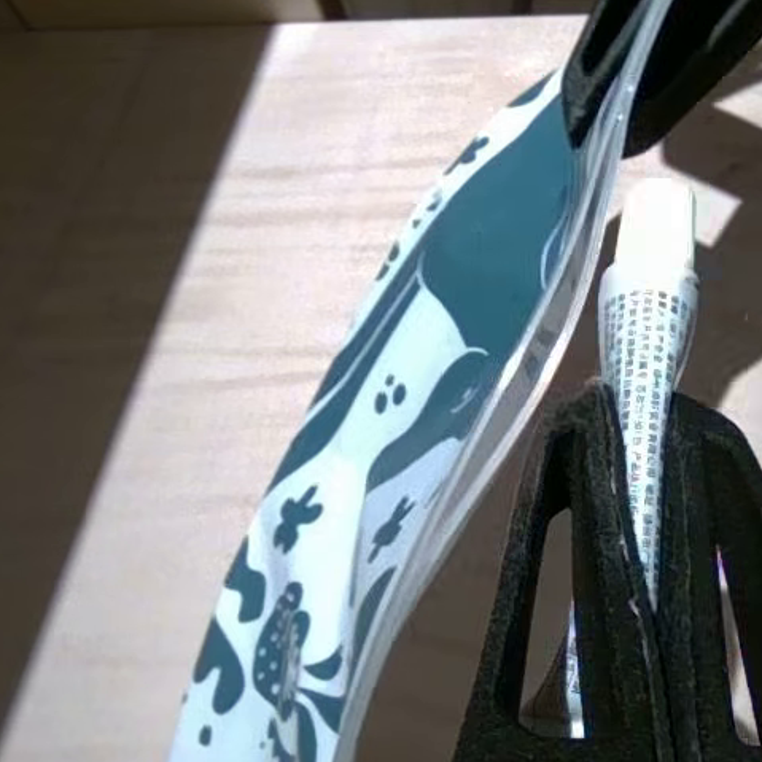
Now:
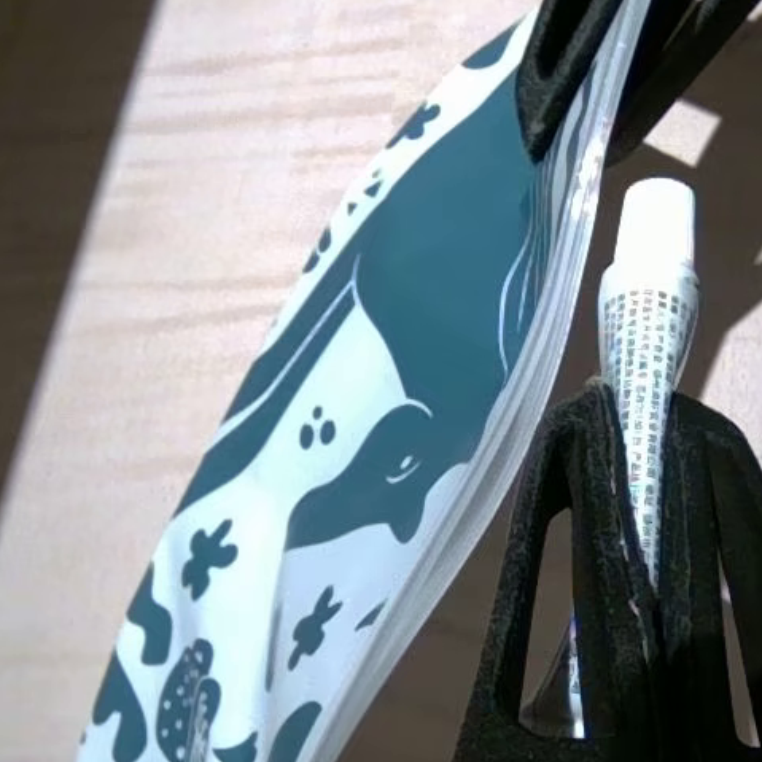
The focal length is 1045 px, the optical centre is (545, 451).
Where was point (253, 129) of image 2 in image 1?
[316, 226]
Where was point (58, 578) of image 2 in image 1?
[126, 594]
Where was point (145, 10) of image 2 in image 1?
[228, 125]
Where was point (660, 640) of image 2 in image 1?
on the gripper
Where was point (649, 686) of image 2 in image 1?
on the gripper
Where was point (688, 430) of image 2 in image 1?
on the gripper
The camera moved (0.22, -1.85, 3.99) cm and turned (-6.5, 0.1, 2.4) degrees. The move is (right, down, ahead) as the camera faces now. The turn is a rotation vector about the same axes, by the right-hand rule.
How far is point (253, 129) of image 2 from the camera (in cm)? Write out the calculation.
Match in image 1: (316, 226)
Lens distortion: small
Without the rotation = (316, 226) rotated by (6.5, -0.1, -2.4) degrees = (295, 109)
Shift in x = 295 − 253 = 42 px
Pixels from centre = 295 − 545 = -250 px
Depth = (focal length × move right − pixels from centre × move ahead) / shift = (1045 × 0.22 − (-250) × 3.99) / 42 = (229.9 − (-997.5)) / 42 = 1227.4 / 42 = 29.2 cm
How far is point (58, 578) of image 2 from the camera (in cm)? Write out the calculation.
Match in image 1: (126, 594)
Lens distortion: small
Without the rotation = (126, 594) rotated by (6.5, -0.1, -2.4) degrees = (132, 492)
Shift in y = 492 − 578 = -86 px
Pixels from centre = 492 − 451 = 41 px
Depth = (focal length × move down − pixels from centre × move ahead) / shift = (1045 × (-1.85) − 41 × 3.99) / (-86) = (-1933.25 − 163.59) / (-86) = -2096.84 / (-86) = 24.4 cm
